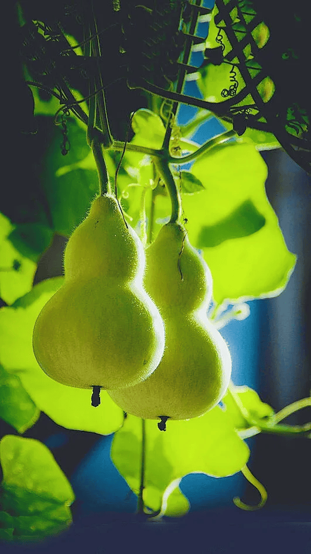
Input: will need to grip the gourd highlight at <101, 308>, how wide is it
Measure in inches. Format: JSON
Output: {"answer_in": 2.9}
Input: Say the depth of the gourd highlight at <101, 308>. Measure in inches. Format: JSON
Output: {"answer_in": 18.5}
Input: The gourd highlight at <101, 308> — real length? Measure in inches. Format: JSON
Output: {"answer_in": 5.4}
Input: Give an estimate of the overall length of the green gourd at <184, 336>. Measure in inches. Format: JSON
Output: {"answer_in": 5.3}
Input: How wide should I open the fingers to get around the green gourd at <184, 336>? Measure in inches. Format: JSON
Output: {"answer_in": 3.4}
